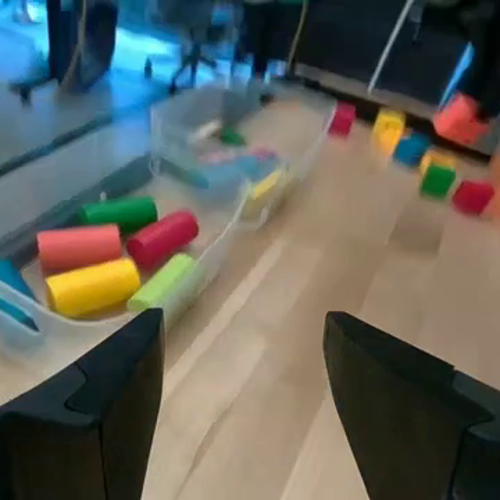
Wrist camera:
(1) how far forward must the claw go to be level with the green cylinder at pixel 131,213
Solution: 266 millimeters
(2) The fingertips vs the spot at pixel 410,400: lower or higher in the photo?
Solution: higher
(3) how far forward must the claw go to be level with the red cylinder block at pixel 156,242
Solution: 237 millimeters
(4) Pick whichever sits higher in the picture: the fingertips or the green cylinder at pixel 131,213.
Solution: the green cylinder at pixel 131,213
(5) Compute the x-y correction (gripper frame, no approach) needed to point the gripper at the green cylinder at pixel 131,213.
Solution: 62 millimeters left; 39 millimeters down
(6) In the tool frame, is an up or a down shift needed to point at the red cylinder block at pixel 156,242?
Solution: down
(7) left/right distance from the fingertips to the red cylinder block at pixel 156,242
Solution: 39 millimeters left
